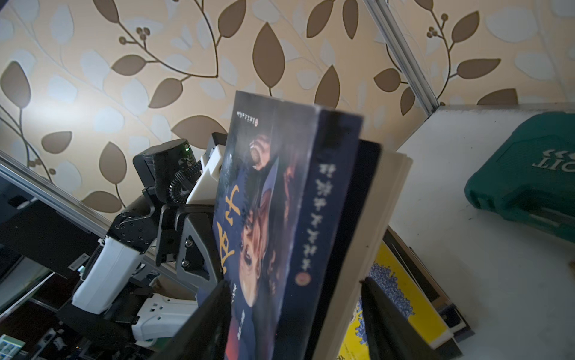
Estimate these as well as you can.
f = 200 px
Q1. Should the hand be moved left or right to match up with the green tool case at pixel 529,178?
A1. right

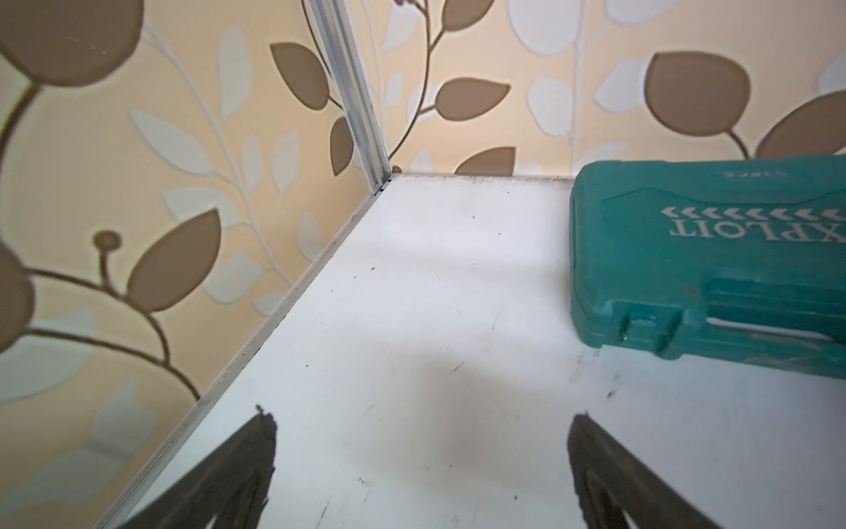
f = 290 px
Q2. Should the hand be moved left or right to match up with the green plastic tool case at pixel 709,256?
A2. right

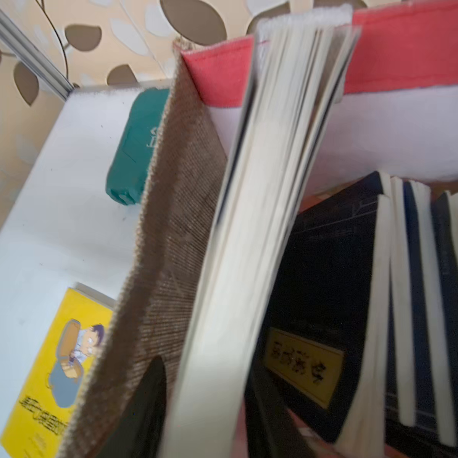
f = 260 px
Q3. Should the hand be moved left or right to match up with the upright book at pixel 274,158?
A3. right

